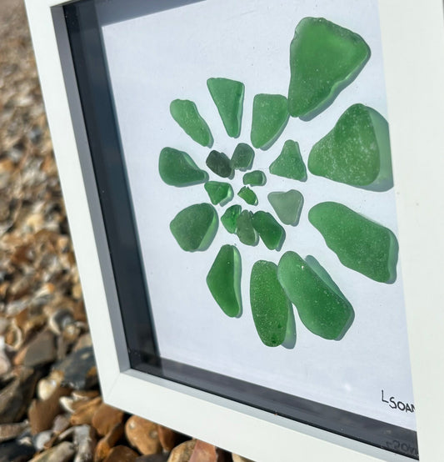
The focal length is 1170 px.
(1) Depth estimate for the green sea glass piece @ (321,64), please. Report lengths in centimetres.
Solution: ~44.7 cm
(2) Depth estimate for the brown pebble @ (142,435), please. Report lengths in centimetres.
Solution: ~58.0 cm
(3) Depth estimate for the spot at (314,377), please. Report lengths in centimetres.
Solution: ~49.4 cm
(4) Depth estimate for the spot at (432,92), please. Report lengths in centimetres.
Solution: ~40.8 cm
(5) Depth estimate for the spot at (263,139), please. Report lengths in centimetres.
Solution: ~48.1 cm
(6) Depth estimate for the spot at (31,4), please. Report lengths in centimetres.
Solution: ~53.4 cm
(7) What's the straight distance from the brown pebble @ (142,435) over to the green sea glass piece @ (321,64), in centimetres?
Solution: ~22.5 cm
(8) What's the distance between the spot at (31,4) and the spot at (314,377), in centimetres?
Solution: ~21.1 cm
